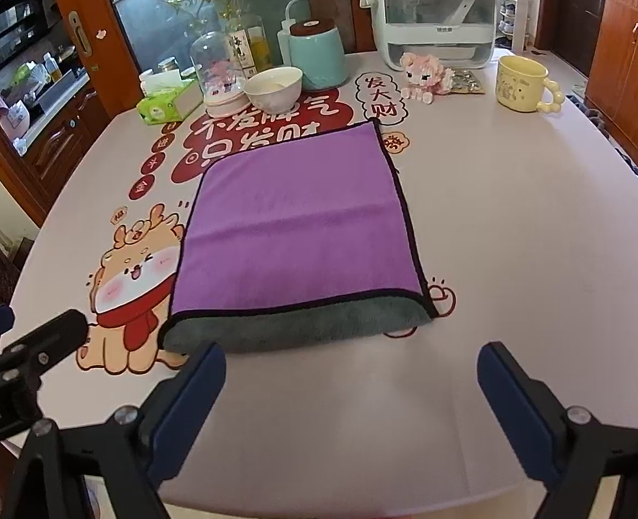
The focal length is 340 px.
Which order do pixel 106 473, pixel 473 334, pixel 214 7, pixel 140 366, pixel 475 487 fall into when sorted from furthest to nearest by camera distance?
pixel 214 7, pixel 140 366, pixel 473 334, pixel 475 487, pixel 106 473

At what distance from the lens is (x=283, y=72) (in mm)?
577

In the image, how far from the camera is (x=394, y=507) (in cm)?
22.1

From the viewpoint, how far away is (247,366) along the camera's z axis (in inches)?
12.57

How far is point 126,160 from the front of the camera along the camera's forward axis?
2.028 feet

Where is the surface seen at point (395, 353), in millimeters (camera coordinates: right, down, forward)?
(70, 88, 300)

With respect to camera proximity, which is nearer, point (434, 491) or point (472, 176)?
point (434, 491)

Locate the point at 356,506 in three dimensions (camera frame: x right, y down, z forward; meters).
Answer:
(0.026, 0.209, 0.228)

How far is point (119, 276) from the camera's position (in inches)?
16.71

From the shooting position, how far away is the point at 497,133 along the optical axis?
1.493 feet

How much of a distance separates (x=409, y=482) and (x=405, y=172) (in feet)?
1.22

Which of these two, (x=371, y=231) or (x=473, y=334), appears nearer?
(x=473, y=334)

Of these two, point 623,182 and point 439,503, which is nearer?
point 439,503

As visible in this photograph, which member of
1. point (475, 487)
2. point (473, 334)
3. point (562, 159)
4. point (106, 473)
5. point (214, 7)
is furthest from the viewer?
point (214, 7)

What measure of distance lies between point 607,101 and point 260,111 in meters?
2.19

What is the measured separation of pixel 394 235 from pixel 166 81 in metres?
0.62

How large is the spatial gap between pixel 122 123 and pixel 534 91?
3.177 feet

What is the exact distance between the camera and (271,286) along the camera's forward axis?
36.5cm

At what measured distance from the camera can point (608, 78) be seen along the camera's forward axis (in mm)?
1267

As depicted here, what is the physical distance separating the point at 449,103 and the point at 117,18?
2.807ft

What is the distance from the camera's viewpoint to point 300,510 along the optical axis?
0.23m

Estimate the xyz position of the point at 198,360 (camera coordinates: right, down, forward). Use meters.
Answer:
(-0.041, 0.034, 0.104)

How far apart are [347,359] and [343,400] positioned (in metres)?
0.04
